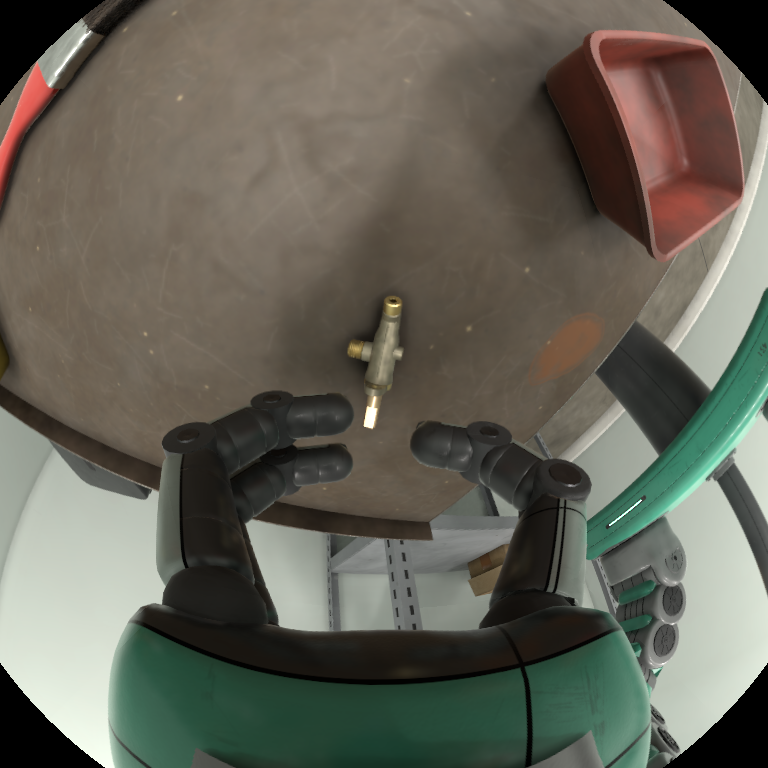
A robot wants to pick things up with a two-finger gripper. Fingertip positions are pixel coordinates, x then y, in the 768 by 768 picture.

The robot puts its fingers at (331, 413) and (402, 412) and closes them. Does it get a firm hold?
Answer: No

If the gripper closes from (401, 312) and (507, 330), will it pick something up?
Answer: No

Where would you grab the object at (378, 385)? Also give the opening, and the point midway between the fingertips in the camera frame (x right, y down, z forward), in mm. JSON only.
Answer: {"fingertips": [[342, 385], [436, 319]], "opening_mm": 63, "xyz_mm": [2, -16, 150]}

